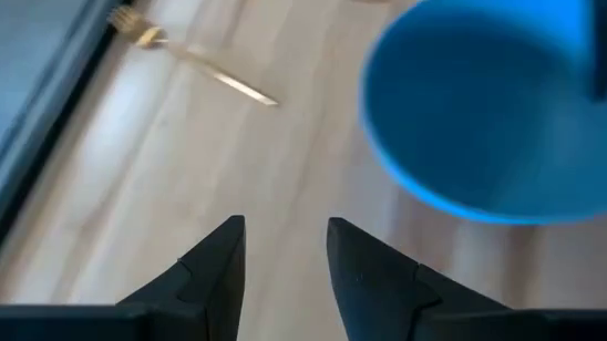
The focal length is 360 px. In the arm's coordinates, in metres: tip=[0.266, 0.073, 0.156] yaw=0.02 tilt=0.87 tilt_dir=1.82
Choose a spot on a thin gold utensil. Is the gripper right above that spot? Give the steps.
Thin gold utensil: at (142, 32)
Going straight down, the gripper lands at: (336, 306)
Offset right in the image: about -0.175 m
Offset up in the image: about 0.283 m
Image right, in the arm's axes = (cos(yaw), sin(yaw)) = (cos(0.02), sin(0.02)) = (1.000, 0.020)
Image up, in the arm's axes = (-sin(yaw), cos(yaw)) = (-0.020, 1.000)
Move = offset right * image right + offset up * image up = -0.175 * (1.000, 0.020) + 0.283 * (-0.020, 1.000) = (-0.181, 0.279) m
New position = tip + move = (0.266, 0.073) + (-0.181, 0.279) = (0.085, 0.352) m
Distance to move = sqrt((-0.181)^2 + 0.279^2) = 0.333 m
Lined up (within 0.02 m)? 0.333 >= 0.02, so no
